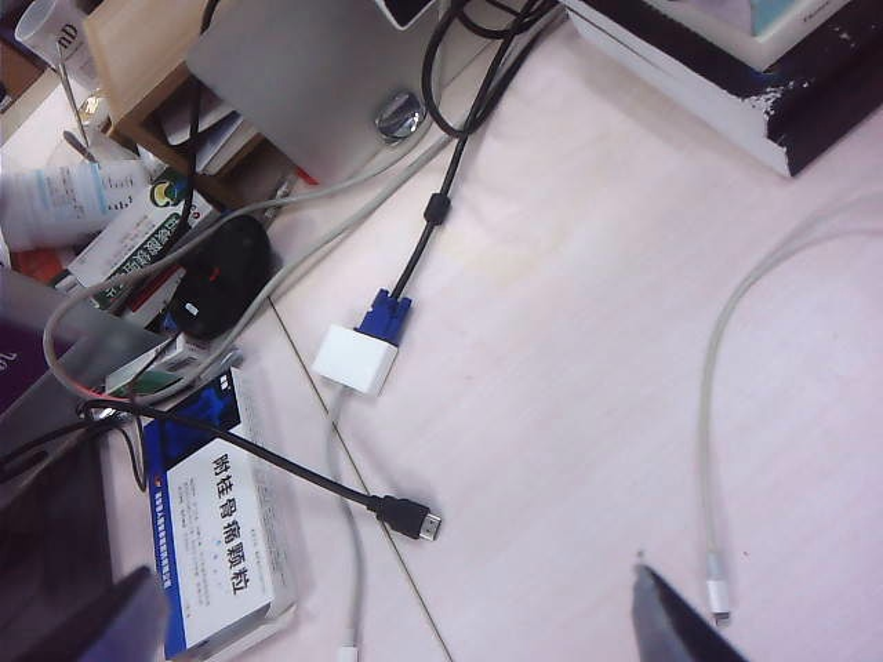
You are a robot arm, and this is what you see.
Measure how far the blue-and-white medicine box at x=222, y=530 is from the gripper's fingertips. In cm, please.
Around 38.6 centimeters to the blue-and-white medicine box at x=222, y=530.
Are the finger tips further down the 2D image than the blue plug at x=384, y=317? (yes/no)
Yes.
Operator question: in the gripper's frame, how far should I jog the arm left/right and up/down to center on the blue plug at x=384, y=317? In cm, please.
In the tool frame, pointing the fingers straight at the blue plug at x=384, y=317 calls for a shift of 4.4 centimeters left and 13.1 centimeters down.
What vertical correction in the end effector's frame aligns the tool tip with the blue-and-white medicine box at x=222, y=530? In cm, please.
The TCP, moving up or down in the gripper's frame to center on the blue-and-white medicine box at x=222, y=530, needs to go 25.2 centimeters down.
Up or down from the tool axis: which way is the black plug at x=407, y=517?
In gripper coordinates, the vertical direction toward the black plug at x=407, y=517 is down.
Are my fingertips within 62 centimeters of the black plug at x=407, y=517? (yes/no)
yes
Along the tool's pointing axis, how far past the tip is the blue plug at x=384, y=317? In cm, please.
33.6 centimeters ahead.
